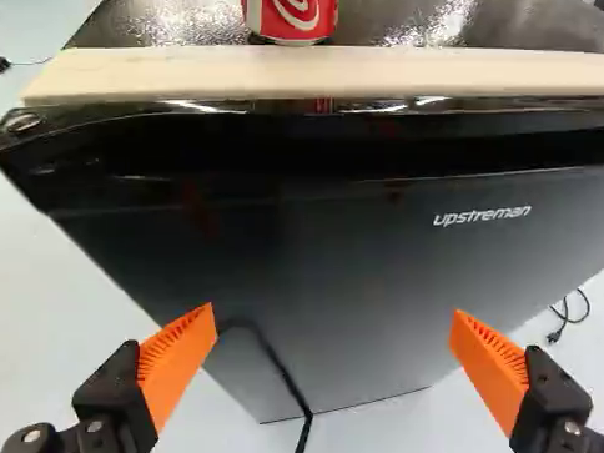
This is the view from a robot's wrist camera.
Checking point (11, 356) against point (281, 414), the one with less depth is point (281, 414).
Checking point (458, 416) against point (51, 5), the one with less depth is point (458, 416).
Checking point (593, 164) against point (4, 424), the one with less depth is point (593, 164).
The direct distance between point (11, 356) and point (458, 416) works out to 117.1 cm.
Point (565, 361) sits 81.0 cm from the camera.
